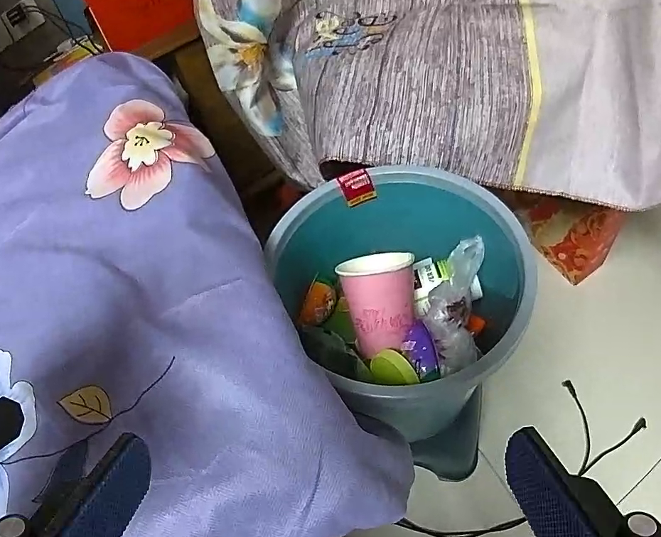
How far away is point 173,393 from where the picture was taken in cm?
25.1

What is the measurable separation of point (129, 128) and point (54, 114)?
221mm

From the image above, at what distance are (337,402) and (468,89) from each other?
1.148 feet

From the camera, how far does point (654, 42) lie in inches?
12.76

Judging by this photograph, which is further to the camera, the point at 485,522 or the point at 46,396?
the point at 485,522

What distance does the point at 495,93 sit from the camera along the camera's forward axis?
0.41 meters

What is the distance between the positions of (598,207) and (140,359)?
2.324 feet

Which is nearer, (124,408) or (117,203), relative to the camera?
(124,408)

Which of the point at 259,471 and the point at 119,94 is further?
the point at 119,94

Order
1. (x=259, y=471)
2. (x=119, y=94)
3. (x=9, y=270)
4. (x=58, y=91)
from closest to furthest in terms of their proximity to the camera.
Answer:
(x=259, y=471) → (x=9, y=270) → (x=119, y=94) → (x=58, y=91)

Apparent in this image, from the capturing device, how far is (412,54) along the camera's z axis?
0.44 m

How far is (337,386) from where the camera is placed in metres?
0.30

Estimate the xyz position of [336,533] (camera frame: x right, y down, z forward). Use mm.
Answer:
(4, 154, 222)

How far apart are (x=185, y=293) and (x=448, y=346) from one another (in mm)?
221

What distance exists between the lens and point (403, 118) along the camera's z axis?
43.4 cm

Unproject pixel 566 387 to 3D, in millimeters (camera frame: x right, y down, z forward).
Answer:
(422, 203, 677)

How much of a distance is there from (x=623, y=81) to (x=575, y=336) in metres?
0.51

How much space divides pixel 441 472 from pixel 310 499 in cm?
46.8

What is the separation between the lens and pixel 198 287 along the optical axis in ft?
0.96

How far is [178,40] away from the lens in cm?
59.7

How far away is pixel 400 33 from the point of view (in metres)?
0.46

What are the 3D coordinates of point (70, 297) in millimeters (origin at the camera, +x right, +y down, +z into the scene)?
(-218, 20, 320)

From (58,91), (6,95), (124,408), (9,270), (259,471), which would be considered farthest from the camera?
(6,95)
